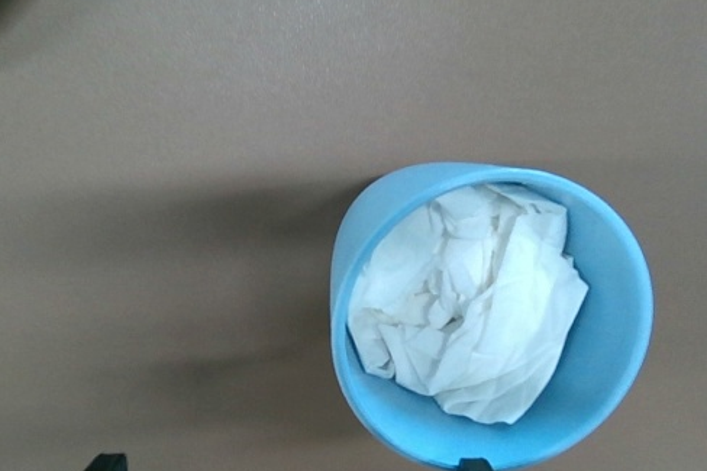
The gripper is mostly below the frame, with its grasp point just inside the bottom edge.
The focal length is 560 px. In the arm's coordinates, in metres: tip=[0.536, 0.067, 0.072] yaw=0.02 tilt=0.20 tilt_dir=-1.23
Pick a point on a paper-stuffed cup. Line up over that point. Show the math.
Paper-stuffed cup: at (609, 335)
Where the gripper would land: (292, 346)
Offset right in the image ≈ 0.086 m
Offset up in the image ≈ 0.040 m
Image right, in the arm's axes = (cos(yaw), sin(yaw)) = (cos(0.02), sin(0.02)) = (1.000, 0.020)
Image up, in the arm's axes = (-sin(yaw), cos(yaw)) = (-0.020, 1.000)
Move = offset right × image right + offset up × image up = 0.086 × (1.000, 0.020) + 0.040 × (-0.020, 1.000) = (0.085, 0.042) m
Target = tip + move = (0.536, 0.067) + (0.085, 0.042) = (0.621, 0.109) m
Distance to move = √(0.085² + 0.042²) = 0.095 m
Lined up before the move (within 0.02 m)? 0.095 ≥ 0.02, so no
